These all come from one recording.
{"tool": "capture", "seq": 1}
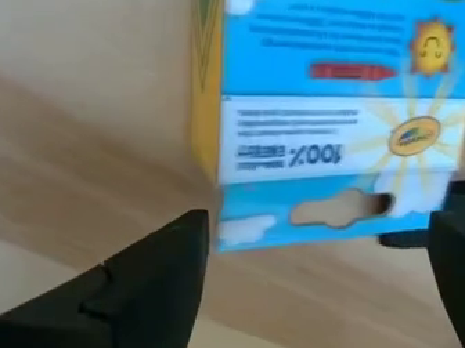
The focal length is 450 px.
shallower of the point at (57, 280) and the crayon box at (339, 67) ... The crayon box at (339, 67).
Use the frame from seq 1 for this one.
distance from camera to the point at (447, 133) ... 0.105 m.
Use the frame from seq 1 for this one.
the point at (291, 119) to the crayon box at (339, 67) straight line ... 0.015 m.
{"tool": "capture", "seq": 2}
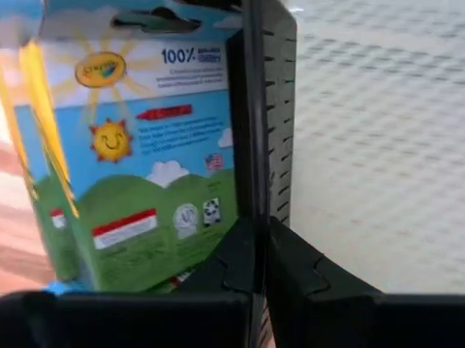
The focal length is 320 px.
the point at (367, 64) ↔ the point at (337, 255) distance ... 0.225 m.
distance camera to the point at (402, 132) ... 0.357 m.
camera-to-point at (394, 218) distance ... 0.349 m.
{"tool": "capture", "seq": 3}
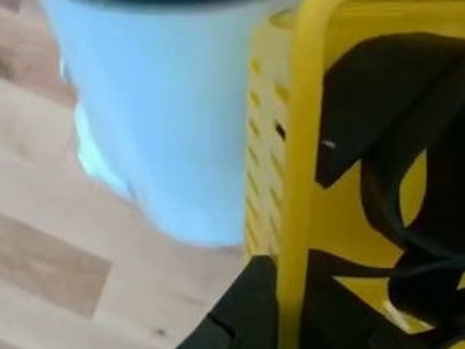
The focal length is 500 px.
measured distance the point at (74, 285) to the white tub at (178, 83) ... 0.251 m.
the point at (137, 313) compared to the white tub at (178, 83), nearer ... The white tub at (178, 83).
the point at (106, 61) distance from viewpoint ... 0.135 m.
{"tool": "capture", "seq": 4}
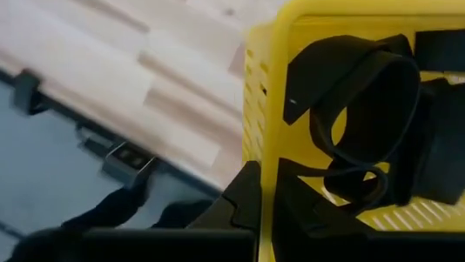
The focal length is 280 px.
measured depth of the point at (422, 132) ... 0.144 m.
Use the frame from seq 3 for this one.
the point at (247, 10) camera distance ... 0.123 m.
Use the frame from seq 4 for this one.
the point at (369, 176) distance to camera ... 0.142 m.
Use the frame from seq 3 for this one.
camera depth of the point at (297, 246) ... 0.080 m.
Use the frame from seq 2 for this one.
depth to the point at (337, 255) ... 0.356 m.
